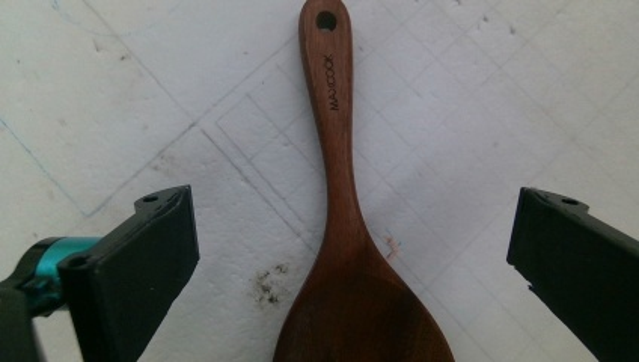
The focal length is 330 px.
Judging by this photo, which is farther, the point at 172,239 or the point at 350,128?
the point at 350,128

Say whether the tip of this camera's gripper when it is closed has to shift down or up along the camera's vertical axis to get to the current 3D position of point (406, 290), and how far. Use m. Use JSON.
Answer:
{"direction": "down", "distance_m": 0.035}

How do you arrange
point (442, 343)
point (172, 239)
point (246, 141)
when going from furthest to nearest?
1. point (246, 141)
2. point (442, 343)
3. point (172, 239)

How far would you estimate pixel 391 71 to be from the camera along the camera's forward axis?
0.15m

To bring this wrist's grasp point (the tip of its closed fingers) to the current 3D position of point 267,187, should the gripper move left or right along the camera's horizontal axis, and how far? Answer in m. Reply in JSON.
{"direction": "left", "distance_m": 0.033}

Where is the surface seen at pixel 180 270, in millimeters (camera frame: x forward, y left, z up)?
(87, 37, -24)

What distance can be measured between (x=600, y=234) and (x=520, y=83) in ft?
0.37

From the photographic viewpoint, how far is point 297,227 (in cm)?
14.4

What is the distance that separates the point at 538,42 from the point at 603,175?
0.226 ft

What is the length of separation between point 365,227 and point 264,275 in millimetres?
48

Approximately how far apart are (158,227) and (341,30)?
0.364ft

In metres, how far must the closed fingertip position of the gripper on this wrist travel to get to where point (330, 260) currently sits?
0.03

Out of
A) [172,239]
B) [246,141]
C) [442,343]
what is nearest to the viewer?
[172,239]

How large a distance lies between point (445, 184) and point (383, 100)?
0.05 meters

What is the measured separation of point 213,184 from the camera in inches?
5.73

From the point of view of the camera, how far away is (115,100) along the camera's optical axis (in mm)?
149

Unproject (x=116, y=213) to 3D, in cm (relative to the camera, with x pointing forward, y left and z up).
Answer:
(14.3, 8.9, -1.4)

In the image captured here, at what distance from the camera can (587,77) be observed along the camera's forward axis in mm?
154

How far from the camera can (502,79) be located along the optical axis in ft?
0.50

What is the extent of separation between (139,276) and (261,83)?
0.11m

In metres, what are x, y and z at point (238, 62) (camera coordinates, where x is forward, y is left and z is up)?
(0.153, 0.038, 0.055)

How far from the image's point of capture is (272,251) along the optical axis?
0.466ft

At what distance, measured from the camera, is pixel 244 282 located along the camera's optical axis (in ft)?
0.46

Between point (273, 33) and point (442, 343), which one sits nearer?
point (442, 343)

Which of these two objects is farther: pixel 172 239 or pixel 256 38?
pixel 256 38

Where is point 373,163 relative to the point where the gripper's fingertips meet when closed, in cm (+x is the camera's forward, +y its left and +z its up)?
(3.4, -1.4, 1.5)

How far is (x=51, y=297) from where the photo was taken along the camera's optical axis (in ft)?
0.22
